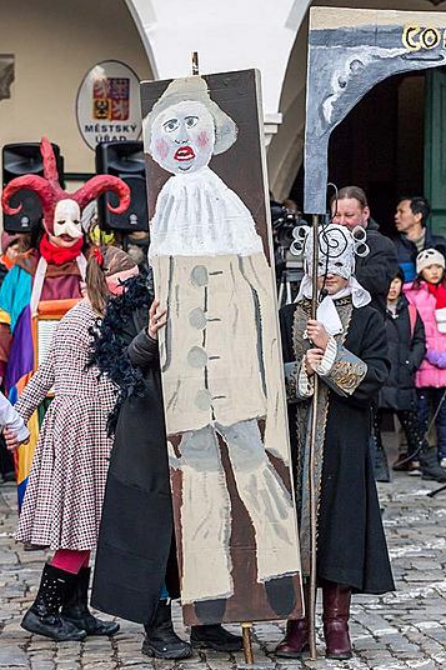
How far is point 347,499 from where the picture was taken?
7.50 metres

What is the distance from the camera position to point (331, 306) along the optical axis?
7.63 meters

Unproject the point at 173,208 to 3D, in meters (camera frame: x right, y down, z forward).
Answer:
(-0.18, -0.46, 7.36)

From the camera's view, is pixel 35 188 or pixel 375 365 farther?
pixel 35 188

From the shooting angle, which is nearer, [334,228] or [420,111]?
[334,228]

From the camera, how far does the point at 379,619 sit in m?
8.57

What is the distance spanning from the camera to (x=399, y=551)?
34.3 ft

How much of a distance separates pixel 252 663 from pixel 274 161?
9.34 meters

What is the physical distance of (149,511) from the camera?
749 cm

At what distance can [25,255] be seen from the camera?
1051cm

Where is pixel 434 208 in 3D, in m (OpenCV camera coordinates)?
(1.76, -1.06, 16.91)

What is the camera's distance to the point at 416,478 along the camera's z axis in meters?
13.6

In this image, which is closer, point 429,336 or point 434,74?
point 429,336

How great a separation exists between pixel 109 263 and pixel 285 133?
8.76m

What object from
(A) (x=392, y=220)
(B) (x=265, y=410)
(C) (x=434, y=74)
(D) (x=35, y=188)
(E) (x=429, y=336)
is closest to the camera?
(B) (x=265, y=410)

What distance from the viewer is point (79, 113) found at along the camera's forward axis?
1597 centimetres

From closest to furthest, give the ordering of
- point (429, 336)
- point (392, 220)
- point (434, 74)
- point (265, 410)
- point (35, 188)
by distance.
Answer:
point (265, 410), point (35, 188), point (429, 336), point (434, 74), point (392, 220)

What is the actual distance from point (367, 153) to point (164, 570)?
14.3 meters

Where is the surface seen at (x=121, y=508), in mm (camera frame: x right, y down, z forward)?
(-375, 641, 7526)

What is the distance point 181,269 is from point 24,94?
8831 mm

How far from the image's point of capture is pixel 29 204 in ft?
34.2

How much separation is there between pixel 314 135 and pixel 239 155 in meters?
0.40

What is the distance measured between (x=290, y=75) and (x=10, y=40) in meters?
2.34
